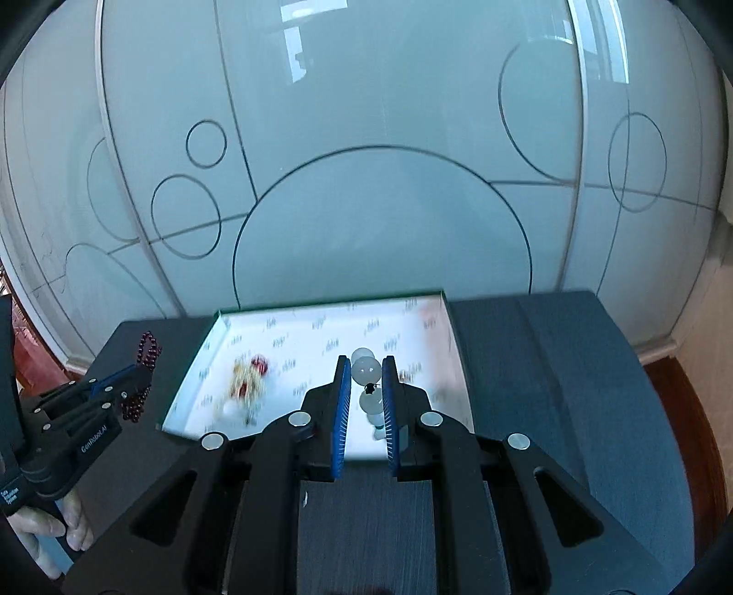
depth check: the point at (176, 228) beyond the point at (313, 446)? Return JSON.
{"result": true}
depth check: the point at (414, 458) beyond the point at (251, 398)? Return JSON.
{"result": false}
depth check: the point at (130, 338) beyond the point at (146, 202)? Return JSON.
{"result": true}
